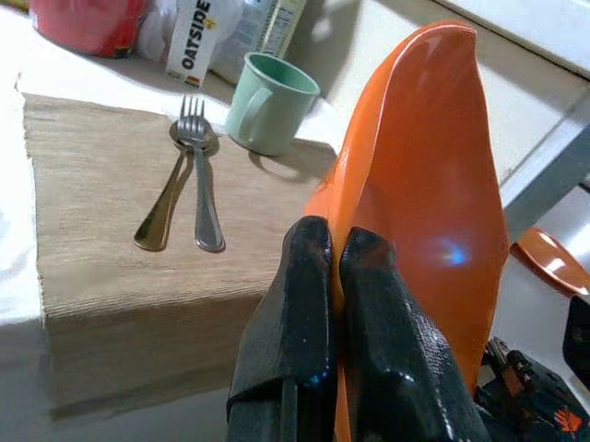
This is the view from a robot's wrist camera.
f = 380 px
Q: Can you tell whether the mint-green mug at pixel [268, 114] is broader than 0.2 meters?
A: No
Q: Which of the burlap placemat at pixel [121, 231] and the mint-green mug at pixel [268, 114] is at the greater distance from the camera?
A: The mint-green mug is further away.
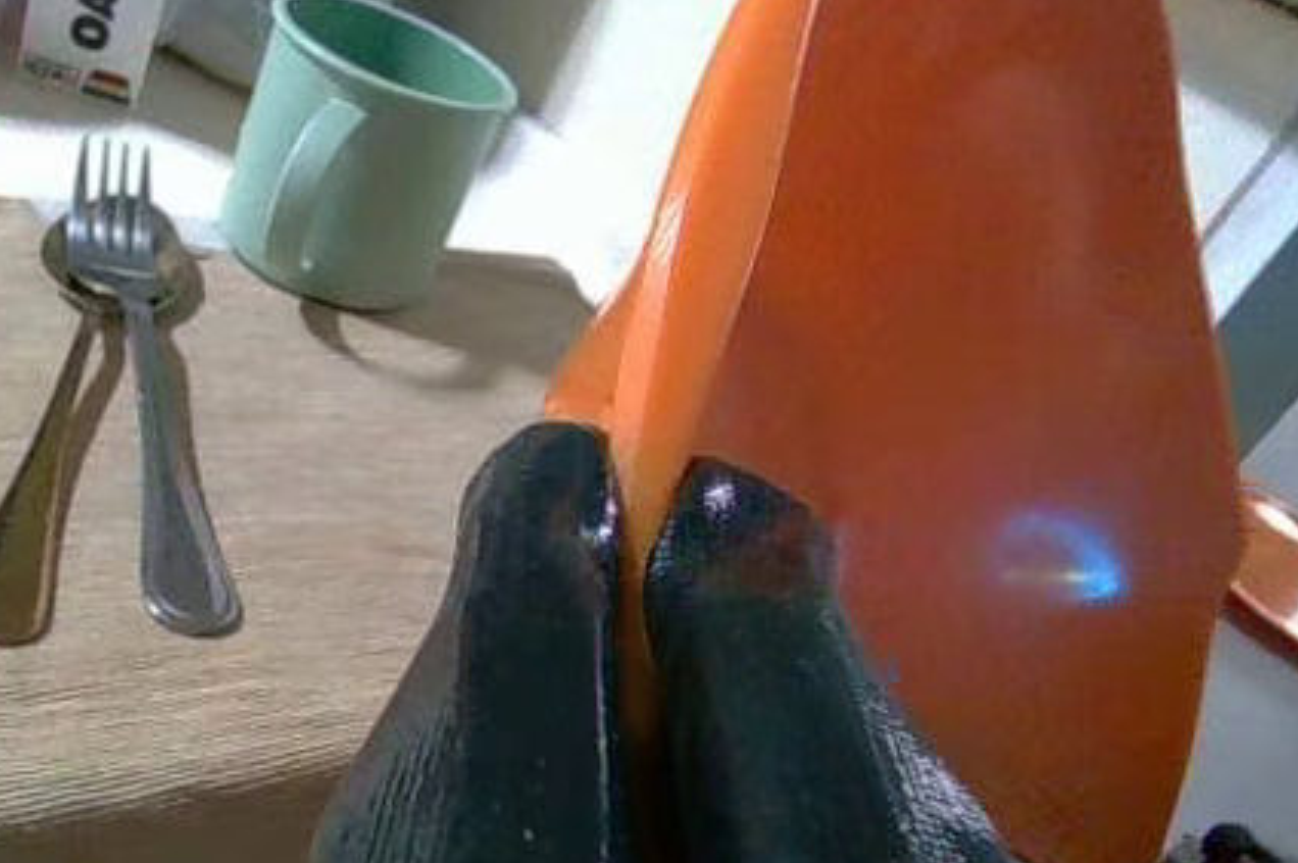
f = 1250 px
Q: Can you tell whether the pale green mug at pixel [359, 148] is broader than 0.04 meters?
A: Yes
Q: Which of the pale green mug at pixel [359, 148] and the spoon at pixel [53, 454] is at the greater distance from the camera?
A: The pale green mug is further away.
